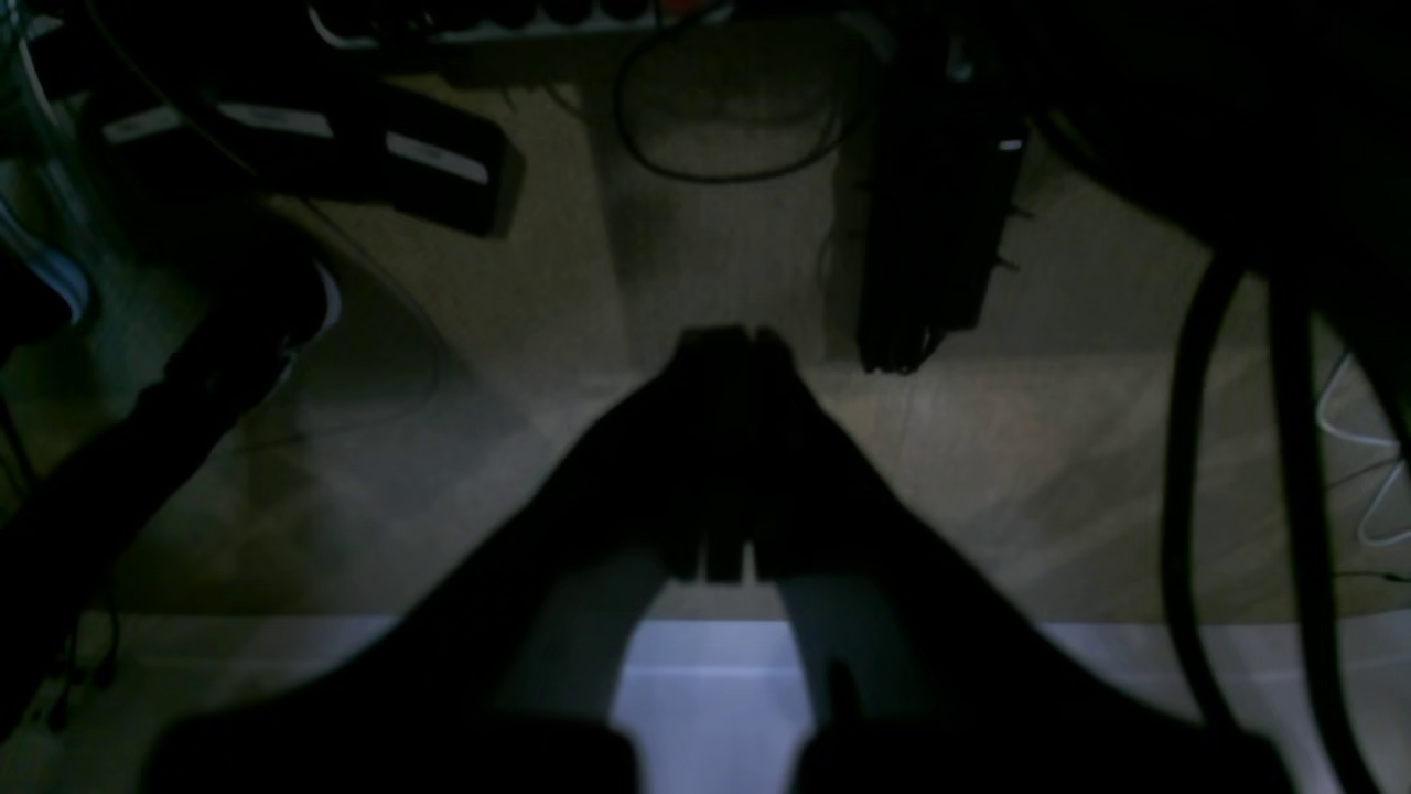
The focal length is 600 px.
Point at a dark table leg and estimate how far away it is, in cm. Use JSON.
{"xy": [936, 243], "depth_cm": 57.4}
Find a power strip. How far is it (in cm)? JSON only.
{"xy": [332, 142], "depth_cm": 54.0}
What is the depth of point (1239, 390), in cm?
73.5
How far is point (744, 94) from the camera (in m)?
0.53
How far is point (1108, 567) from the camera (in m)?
0.99
